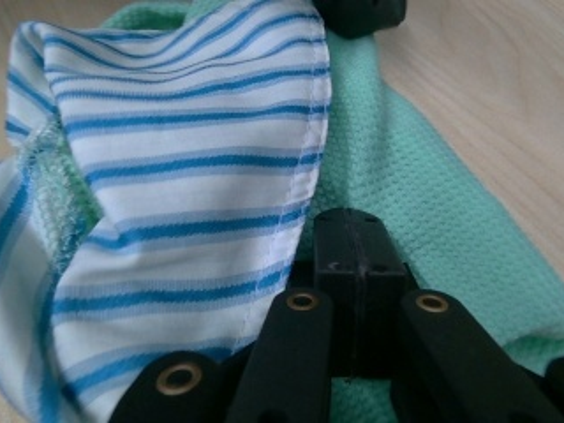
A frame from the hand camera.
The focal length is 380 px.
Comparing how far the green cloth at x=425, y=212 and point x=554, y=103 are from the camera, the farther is point x=554, y=103.
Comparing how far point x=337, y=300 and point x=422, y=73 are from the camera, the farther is point x=422, y=73.
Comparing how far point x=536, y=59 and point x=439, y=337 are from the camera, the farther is point x=536, y=59.
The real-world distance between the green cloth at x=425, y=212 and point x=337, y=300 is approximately 3 centimeters.
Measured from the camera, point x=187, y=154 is 9 centimeters away.
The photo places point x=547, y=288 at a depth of 8 centimeters.
